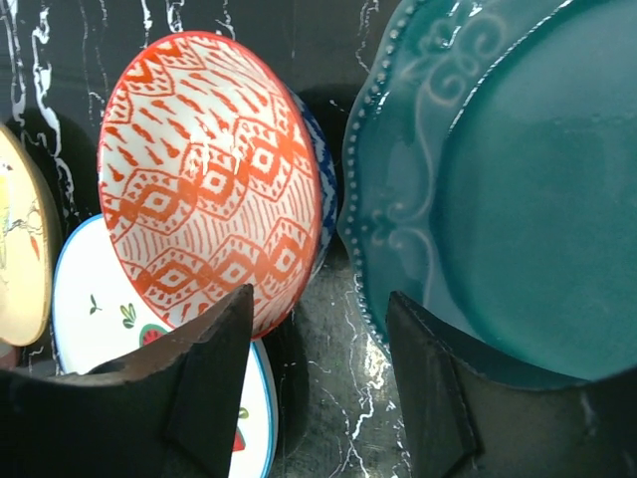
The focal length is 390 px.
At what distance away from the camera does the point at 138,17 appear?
221 millimetres

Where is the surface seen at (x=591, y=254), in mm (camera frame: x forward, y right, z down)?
(128, 89, 4)

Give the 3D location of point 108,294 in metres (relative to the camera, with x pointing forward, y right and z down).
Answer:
(0.273, -0.151, 0.036)

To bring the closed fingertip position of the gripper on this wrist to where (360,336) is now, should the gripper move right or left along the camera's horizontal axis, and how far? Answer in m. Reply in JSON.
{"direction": "right", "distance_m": 0.020}

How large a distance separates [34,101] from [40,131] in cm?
2.2

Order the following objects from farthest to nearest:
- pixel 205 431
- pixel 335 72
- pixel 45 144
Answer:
pixel 45 144 > pixel 335 72 > pixel 205 431

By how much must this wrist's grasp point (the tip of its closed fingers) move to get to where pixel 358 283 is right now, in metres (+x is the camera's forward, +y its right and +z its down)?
(0.006, 0.016, -0.004)

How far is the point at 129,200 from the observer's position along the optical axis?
7.11 inches

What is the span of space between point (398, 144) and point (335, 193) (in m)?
0.03

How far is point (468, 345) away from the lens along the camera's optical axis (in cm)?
8.9

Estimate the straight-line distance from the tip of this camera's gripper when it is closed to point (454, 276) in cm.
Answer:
5.3

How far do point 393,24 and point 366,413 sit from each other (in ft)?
0.56

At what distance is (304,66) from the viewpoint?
6.91 inches

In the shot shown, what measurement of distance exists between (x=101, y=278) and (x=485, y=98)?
0.26 meters

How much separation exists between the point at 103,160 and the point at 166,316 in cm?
7.5

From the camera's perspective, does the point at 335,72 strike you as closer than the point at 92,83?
Yes

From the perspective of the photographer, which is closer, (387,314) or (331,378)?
(387,314)

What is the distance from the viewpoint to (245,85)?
158 millimetres

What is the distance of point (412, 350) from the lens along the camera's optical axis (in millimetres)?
106

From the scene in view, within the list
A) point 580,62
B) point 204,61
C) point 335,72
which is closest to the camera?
point 580,62

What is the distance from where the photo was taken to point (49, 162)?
297 mm

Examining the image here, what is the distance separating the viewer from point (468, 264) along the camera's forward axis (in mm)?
147

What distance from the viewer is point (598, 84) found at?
0.12 metres

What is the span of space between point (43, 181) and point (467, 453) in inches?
12.75

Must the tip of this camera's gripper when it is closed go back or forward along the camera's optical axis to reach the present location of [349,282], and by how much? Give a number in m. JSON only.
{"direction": "forward", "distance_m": 0.036}

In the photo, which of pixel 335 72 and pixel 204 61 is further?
pixel 335 72

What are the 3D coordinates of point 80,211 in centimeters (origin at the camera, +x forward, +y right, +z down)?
(28.8, -18.1, -2.4)
